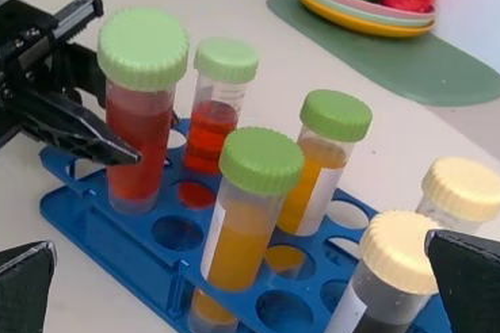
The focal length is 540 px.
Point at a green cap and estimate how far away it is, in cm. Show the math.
Location: (141, 41)
Edges: (98, 45), (187, 54)
Span in pixels = √((187 − 98)² + (54 − 45)²) = 89 px
Actual span ≈ 3.8 cm
Depth = focal length × actual span / span in pixels = 540 × 3.8 / 89 = 23.1 cm
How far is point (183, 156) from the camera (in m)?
0.32
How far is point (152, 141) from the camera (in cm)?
25.1
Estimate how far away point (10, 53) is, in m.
0.25
